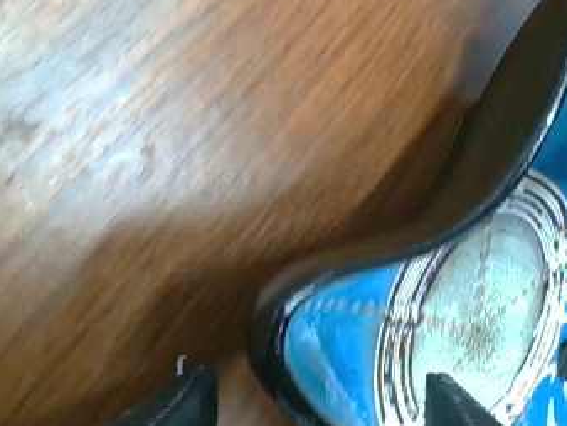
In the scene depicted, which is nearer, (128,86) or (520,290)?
(128,86)

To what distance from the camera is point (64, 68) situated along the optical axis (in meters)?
0.12

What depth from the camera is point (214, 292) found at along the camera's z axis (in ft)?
0.49

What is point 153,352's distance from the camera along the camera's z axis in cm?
14.3

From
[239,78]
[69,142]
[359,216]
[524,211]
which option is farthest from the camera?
[524,211]

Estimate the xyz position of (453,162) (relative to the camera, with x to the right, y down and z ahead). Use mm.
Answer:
(45, -13, 172)

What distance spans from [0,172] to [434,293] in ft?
0.38

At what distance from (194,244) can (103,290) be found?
0.02 meters

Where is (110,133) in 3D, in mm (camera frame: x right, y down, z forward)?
(-32, -15, 130)

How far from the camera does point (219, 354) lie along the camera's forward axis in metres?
0.15

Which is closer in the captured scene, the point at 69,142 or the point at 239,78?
the point at 69,142

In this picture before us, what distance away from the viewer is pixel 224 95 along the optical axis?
0.14 meters

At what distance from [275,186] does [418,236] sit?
0.04 meters

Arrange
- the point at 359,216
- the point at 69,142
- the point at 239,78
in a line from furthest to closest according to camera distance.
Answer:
1. the point at 359,216
2. the point at 239,78
3. the point at 69,142

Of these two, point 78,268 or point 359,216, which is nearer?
point 78,268

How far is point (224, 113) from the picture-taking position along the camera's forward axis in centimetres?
14.4

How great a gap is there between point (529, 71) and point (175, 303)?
10.2cm

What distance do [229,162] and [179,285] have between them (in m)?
0.03

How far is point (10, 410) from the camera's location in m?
0.13

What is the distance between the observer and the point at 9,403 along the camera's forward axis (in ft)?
0.41

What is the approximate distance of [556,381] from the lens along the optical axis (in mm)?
228

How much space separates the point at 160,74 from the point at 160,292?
44mm

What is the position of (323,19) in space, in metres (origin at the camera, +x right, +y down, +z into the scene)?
(0.010, -0.045, 0.157)
